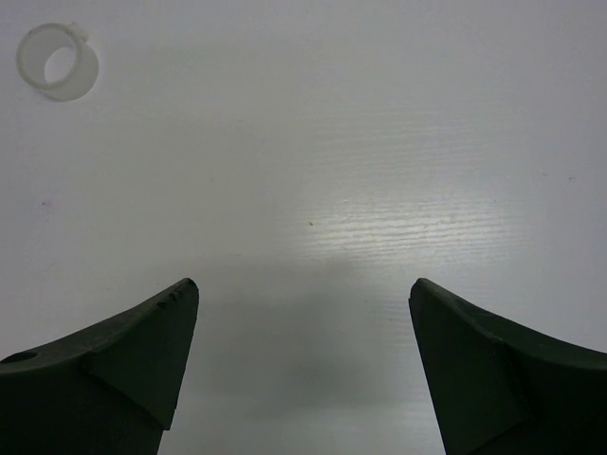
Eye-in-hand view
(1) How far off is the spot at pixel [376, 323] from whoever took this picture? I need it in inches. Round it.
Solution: 10 inches
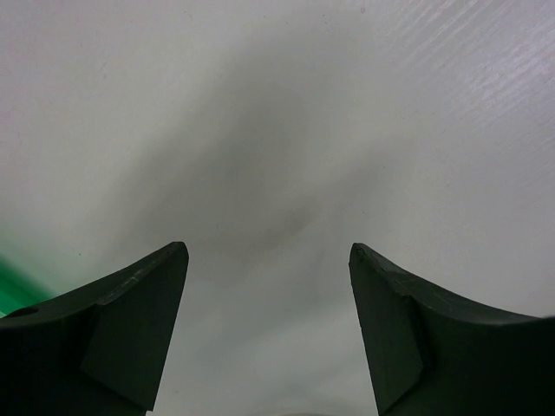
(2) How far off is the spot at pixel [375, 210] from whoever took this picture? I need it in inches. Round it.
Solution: 7 inches
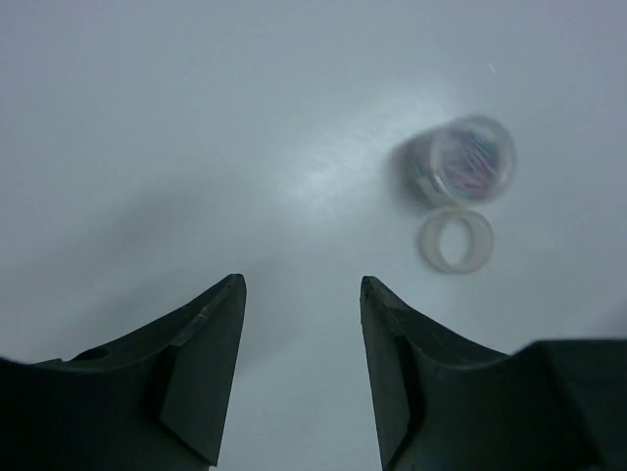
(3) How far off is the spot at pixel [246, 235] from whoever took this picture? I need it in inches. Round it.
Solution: 11 inches
